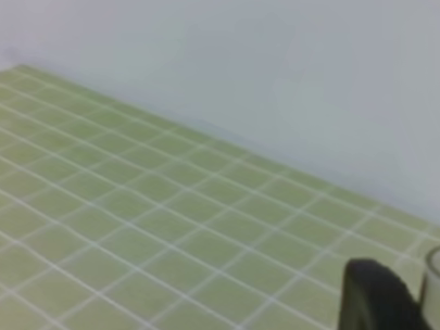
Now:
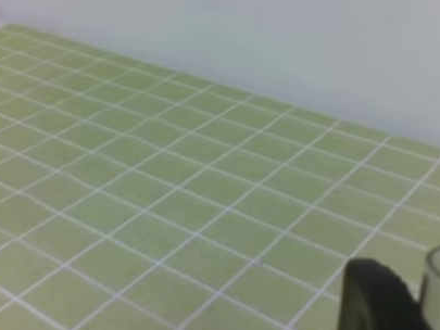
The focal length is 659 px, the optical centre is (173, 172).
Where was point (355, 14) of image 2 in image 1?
[352, 87]
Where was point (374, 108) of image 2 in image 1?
[366, 176]
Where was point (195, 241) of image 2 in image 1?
[183, 304]
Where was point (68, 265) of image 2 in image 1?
[59, 322]
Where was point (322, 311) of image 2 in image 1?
out of view
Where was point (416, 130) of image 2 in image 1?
[406, 201]
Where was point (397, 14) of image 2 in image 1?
[392, 90]
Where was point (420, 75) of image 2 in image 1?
[412, 149]
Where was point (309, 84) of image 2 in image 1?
[305, 147]
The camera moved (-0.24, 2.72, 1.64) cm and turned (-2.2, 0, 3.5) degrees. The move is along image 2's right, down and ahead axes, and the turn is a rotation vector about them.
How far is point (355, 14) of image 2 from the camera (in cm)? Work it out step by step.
Same point in image 1: (352, 87)
Lens distortion: small
Corrected for the turn = (352, 87) rotated by (2.2, 0, -3.5) degrees = (347, 50)
Shift in y = 50 - 14 = 36 px
Pixels from centre = 50 - 172 = -122 px
Depth = (focal length × move down - pixels from centre × move ahead) / shift = (659 × 2.72 - (-122) × 1.64) / 36 = (1792.48 - (-200.08)) / 36 = 1992.56 / 36 = 55.3 cm
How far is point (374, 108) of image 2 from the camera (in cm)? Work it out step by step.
Same point in image 1: (366, 176)
Lens distortion: small
Corrected for the turn = (366, 176) rotated by (2.2, 0, -3.5) degrees = (365, 139)
Shift in y = 139 - 108 = 31 px
Pixels from centre = 139 - 172 = -33 px
Depth = (focal length × move down - pixels from centre × move ahead) / shift = (659 × 2.72 - (-33) × 1.64) / 31 = (1792.48 - (-54.12)) / 31 = 1846.6 / 31 = 59.6 cm
